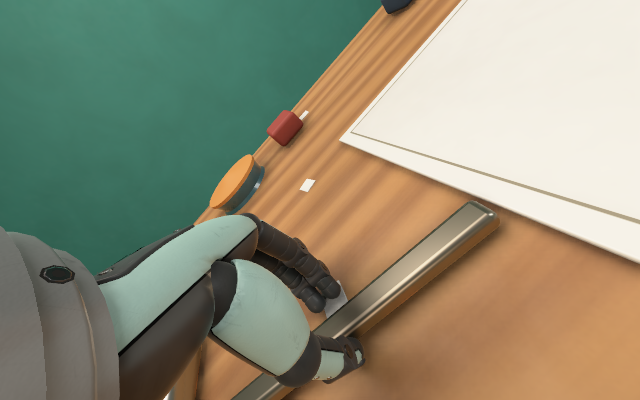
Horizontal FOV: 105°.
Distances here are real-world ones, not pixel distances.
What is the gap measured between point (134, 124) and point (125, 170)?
0.344 m

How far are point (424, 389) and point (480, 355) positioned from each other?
0.027 m

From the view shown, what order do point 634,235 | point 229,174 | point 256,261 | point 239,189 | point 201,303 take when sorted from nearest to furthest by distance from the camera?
point 201,303, point 634,235, point 256,261, point 239,189, point 229,174

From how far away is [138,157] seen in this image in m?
1.788

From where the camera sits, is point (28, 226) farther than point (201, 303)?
Yes

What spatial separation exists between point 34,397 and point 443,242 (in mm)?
130

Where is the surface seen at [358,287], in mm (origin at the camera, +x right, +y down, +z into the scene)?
(24, 54, 153)

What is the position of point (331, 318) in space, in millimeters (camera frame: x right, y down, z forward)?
(7, 67, 139)

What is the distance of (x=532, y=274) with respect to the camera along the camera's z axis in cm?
10.0

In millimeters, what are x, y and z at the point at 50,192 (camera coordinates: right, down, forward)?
(-1836, -51, 1678)

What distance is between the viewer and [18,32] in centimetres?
136.0

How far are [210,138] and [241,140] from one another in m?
0.231

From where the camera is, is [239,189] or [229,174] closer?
[239,189]

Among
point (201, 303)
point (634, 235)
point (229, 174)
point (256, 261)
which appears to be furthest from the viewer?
point (229, 174)

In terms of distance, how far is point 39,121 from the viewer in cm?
152.5

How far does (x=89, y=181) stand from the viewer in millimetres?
1735

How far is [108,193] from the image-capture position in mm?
1804

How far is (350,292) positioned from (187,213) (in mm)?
2223

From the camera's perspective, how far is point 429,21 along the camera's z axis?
0.298m

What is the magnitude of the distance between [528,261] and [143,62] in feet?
7.044

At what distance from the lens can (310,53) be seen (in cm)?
194.9

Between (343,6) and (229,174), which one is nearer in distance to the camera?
(229,174)

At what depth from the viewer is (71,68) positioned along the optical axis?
1489 mm
